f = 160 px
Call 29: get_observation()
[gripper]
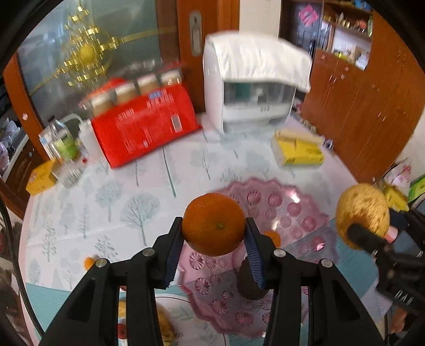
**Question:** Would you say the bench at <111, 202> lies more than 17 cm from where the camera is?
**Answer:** yes

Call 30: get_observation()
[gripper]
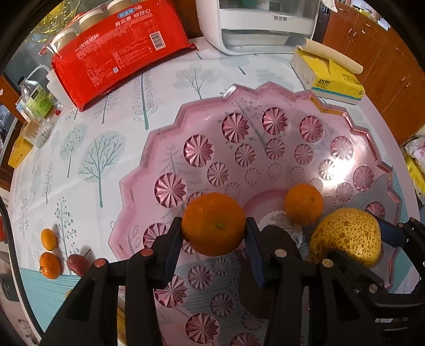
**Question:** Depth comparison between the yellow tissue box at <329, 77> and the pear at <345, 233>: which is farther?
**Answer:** The yellow tissue box is deeper.

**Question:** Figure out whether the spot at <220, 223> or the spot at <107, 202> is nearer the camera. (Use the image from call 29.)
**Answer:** It's the spot at <220, 223>.

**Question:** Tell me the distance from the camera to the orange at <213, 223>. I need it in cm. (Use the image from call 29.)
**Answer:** Close to 9.6 cm.

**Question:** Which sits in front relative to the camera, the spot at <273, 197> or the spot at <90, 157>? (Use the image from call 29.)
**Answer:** I'd say the spot at <273, 197>.

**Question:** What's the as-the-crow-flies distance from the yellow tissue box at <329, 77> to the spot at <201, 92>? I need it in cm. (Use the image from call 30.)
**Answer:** Best guess: 22.0 cm.

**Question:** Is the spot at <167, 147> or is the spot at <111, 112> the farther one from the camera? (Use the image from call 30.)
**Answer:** That's the spot at <111, 112>.

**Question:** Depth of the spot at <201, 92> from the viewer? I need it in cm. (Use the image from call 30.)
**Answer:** It's 23.2 cm away.

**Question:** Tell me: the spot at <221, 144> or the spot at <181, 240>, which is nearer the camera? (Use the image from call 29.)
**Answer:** The spot at <181, 240> sits closer.

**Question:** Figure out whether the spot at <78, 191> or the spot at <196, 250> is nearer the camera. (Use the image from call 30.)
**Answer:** It's the spot at <196, 250>.

